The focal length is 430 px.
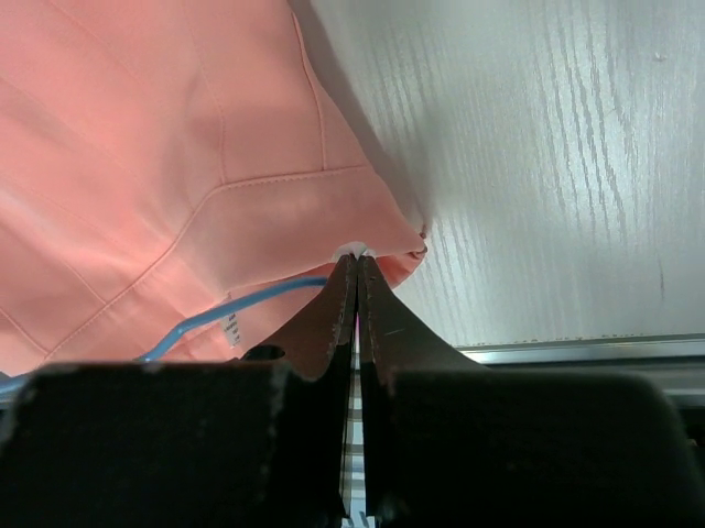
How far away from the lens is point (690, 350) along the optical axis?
0.693 feet

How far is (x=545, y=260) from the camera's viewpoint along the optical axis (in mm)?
212

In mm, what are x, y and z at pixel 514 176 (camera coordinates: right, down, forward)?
(73, -29, 198)

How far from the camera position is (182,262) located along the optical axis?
251mm

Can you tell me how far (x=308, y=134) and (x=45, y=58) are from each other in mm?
130

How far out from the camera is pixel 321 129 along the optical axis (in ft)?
0.659

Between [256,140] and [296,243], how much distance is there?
0.177 ft

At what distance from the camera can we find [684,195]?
0.186 metres

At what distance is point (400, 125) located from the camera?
200 mm

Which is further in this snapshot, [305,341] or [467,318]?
[467,318]

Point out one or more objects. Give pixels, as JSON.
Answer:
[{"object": "hanger", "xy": [242, 303]}]

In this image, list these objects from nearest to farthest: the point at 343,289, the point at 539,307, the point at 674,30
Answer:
the point at 343,289 < the point at 674,30 < the point at 539,307

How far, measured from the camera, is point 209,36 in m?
0.189

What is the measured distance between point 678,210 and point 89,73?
0.285m

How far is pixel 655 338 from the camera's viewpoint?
213 mm

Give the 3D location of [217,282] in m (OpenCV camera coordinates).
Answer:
(-0.083, 0.026, 0.247)

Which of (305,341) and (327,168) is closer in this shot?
(305,341)

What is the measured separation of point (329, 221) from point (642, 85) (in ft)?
0.483
